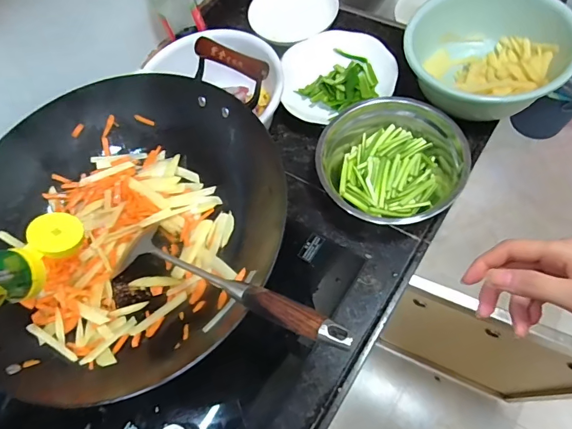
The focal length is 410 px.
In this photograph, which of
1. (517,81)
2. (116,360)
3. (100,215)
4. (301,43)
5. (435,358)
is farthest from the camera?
(435,358)

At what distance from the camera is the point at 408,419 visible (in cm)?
118.5

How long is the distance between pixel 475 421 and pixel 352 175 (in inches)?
37.77

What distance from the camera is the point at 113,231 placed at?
22.03 inches

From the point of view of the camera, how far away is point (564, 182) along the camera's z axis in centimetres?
147.2

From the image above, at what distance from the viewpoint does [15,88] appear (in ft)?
1.93

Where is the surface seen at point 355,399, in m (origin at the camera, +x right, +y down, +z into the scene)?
(0.203, 0.542, 1.197)

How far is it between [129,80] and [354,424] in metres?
1.08

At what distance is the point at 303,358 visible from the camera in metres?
0.55

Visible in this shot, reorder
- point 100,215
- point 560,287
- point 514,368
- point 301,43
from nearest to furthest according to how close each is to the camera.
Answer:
point 560,287, point 100,215, point 301,43, point 514,368

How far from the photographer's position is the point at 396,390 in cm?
121.0

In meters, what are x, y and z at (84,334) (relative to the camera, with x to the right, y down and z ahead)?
(-0.241, 0.144, 0.487)

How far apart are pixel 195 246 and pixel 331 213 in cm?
22.0

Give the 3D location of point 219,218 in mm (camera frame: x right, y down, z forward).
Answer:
(-91, 5, 559)

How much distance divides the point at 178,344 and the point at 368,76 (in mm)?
542

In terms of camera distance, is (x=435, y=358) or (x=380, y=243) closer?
(x=380, y=243)

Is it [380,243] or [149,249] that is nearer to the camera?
[149,249]

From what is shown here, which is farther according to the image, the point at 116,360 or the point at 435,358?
the point at 435,358

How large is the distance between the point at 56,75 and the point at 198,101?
0.782 feet

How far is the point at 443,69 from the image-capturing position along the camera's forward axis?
742 mm

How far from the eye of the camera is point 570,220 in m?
1.43

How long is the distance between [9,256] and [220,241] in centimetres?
23.7

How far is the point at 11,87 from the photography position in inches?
22.96
